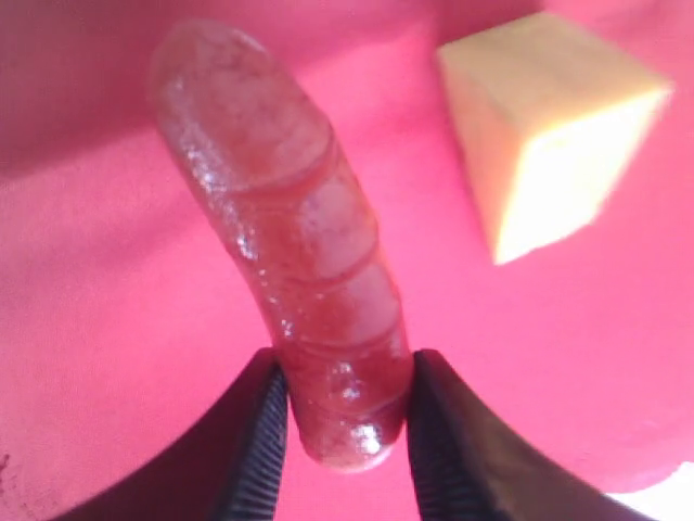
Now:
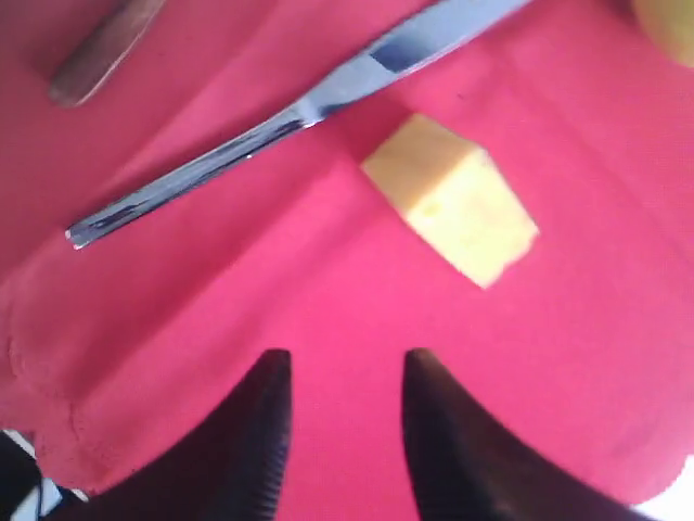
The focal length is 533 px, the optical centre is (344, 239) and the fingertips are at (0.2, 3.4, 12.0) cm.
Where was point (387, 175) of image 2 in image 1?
[492, 75]
